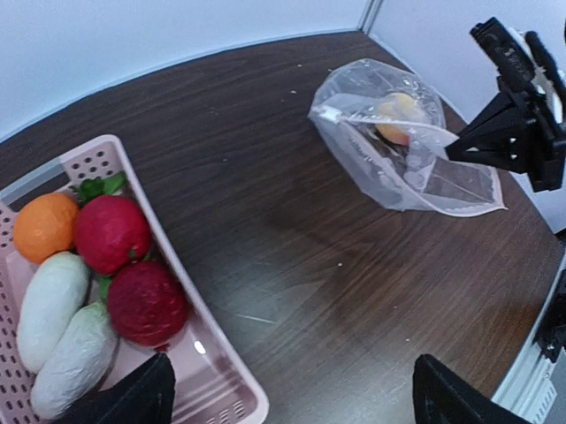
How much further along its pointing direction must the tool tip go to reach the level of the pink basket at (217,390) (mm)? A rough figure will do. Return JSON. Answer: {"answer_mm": 92}
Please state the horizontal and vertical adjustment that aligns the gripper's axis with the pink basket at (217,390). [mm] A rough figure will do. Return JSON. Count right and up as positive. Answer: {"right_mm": -71, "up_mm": -159}
